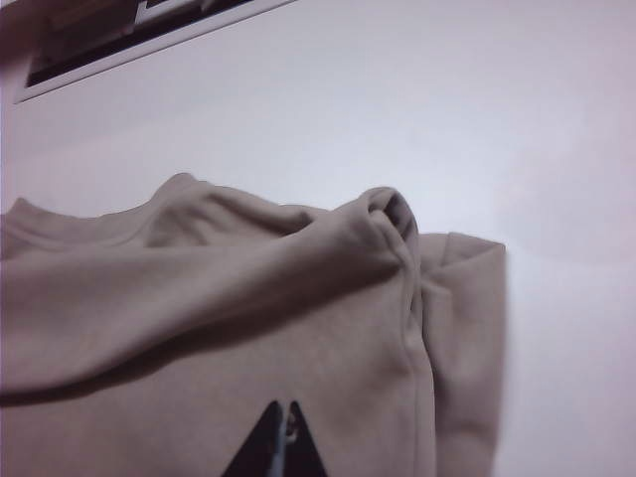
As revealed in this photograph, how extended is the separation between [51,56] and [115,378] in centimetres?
35.3

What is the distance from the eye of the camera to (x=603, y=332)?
0.179 meters

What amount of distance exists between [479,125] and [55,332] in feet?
0.940

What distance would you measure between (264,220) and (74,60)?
0.305 meters

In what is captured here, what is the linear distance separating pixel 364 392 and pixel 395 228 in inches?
2.53

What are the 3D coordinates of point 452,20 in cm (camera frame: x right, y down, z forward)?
(7.2, -12.1, 25.4)

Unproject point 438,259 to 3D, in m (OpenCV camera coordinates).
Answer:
(0.050, 0.010, 0.198)

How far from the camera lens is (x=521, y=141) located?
8.51 inches

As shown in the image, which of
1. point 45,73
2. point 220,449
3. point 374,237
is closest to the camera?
point 374,237

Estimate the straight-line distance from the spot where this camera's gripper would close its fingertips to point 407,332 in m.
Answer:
0.082

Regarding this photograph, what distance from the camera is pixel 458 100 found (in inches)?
9.31

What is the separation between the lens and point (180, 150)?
0.318m

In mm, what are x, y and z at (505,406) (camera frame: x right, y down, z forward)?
(74, 69, 184)

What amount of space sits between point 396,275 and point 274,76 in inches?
7.45

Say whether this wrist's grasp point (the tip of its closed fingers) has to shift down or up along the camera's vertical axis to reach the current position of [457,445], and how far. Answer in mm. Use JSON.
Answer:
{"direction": "down", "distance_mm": 41}

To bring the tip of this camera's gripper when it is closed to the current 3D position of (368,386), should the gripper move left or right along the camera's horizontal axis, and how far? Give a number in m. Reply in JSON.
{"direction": "right", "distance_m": 0.026}

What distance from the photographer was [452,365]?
169 mm

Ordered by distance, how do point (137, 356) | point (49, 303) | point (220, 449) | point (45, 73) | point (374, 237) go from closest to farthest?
point (374, 237) → point (220, 449) → point (137, 356) → point (49, 303) → point (45, 73)

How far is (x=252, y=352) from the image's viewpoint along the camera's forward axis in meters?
0.211

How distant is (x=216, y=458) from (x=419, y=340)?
11.0 centimetres

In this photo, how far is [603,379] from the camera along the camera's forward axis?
174mm

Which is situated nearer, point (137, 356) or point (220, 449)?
point (220, 449)

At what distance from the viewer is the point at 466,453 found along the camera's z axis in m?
0.170

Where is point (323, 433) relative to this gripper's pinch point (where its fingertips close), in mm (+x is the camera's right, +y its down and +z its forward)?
(9, 42, 86)

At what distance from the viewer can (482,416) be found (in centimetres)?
17.2

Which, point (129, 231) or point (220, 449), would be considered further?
point (129, 231)

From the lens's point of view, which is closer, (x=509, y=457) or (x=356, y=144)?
(x=509, y=457)
